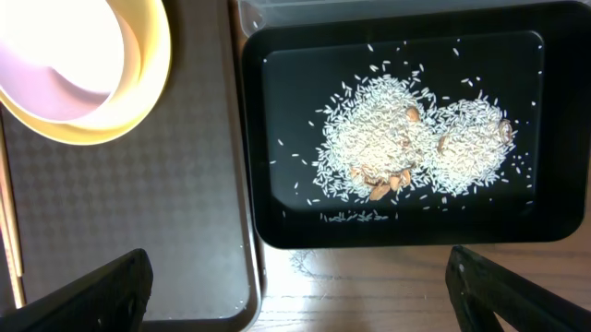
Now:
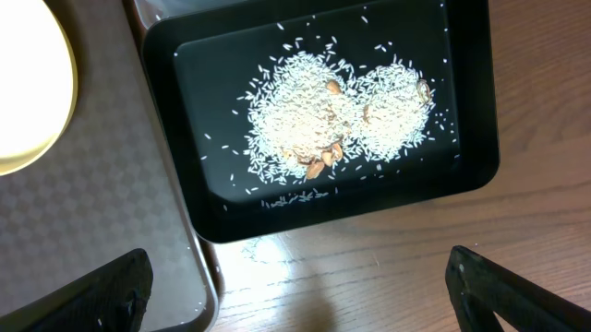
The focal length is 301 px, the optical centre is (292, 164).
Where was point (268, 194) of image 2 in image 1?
[328, 207]
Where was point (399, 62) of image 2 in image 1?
[484, 98]
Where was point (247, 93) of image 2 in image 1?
[327, 107]
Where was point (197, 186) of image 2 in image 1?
[262, 189]
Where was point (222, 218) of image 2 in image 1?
[280, 222]
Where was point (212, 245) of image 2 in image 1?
[263, 248]
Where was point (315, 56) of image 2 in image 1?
[399, 81]
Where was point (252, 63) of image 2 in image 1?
[336, 79]
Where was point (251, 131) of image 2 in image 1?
[323, 144]
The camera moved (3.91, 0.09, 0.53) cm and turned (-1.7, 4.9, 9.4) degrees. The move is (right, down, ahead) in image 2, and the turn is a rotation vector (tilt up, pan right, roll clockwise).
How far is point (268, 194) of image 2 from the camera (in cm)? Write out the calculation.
Match in image 1: (328, 207)
Lens distortion: small
Without the rotation = (328, 207) rotated by (1.7, -4.9, -9.4) degrees = (308, 193)
Disparity in x = 308 - 268 = 40 px
Pixels from centre = 308 - 292 = 16 px
Depth = (focal length × move right - pixels from centre × move ahead) / disparity = (301 × 3.91 - 16 × 0.53) / 40 = (1176.91 - 8.48) / 40 = 1168.43 / 40 = 29.2 cm
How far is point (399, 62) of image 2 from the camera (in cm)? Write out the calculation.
Match in image 1: (484, 98)
Lens distortion: small
Without the rotation = (484, 98) rotated by (1.7, -4.9, -9.4) degrees = (438, 65)
Disparity in x = 438 - 399 = 39 px
Pixels from centre = 438 - 292 = 146 px
Depth = (focal length × move right - pixels from centre × move ahead) / disparity = (301 × 3.91 - 146 × 0.53) / 39 = (1176.91 - 77.38) / 39 = 1099.53 / 39 = 28.2 cm
